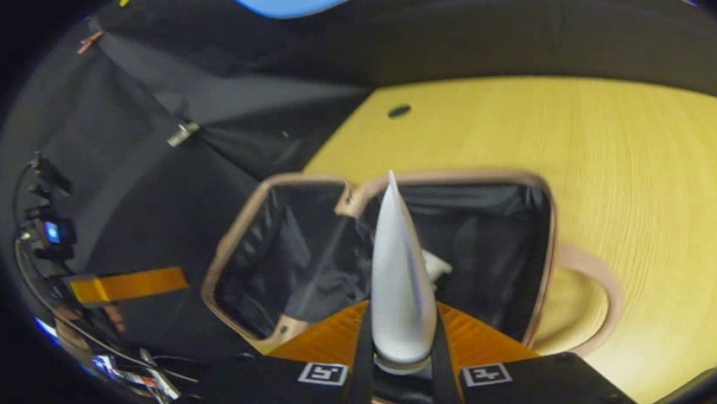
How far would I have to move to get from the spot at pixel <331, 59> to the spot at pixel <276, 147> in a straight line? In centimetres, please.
26.5 cm
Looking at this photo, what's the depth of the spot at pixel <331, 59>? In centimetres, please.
46.5 cm
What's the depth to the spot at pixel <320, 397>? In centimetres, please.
5.3 cm
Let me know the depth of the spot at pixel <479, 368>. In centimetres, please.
6.3 cm
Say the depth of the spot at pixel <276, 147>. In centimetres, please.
59.6 cm
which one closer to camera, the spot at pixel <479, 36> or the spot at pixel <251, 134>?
The spot at pixel <479, 36>
